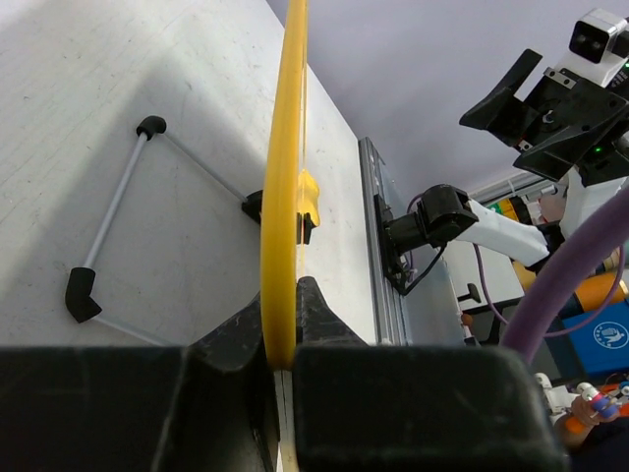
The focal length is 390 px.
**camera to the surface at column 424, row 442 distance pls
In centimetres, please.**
3.0 cm

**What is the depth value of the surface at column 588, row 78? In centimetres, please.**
42.0 cm

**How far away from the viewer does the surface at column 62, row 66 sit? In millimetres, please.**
226 mm

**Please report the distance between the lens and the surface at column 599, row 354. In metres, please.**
1.963 m

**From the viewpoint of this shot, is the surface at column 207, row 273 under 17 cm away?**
no

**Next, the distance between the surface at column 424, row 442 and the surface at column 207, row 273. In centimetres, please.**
25.0 cm

